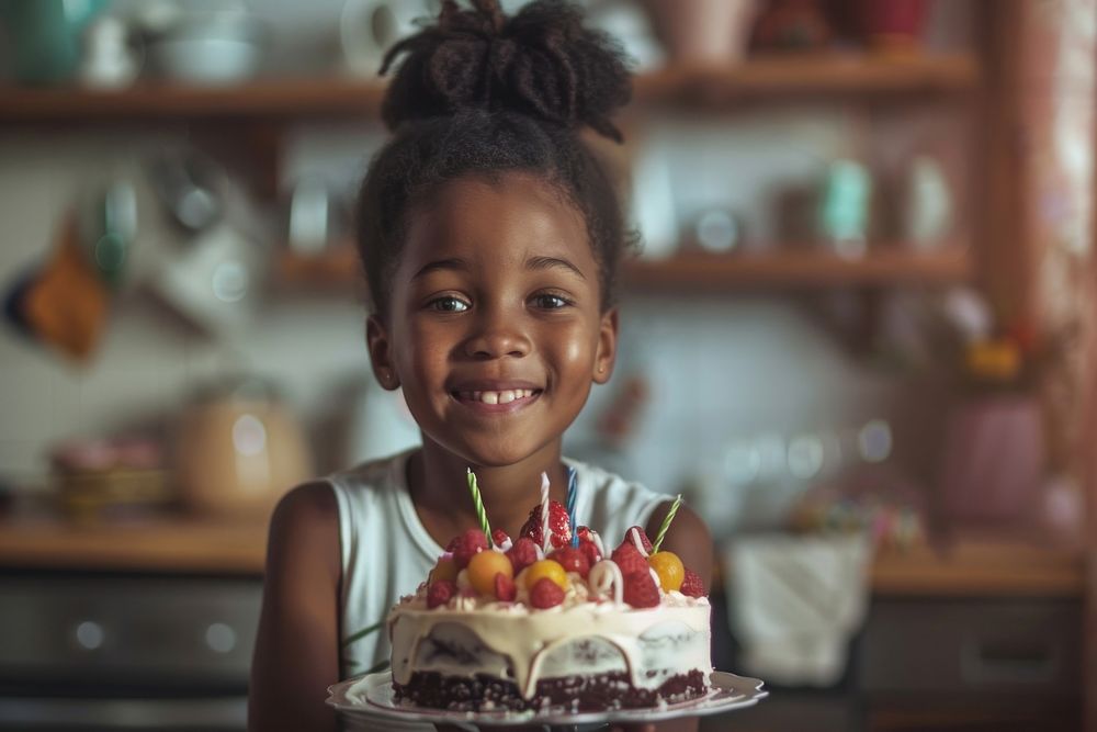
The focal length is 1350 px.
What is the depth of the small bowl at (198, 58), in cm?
286.5
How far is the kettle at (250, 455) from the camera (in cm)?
274.4
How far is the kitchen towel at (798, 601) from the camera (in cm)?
226.2
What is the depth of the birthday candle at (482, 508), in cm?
105.8
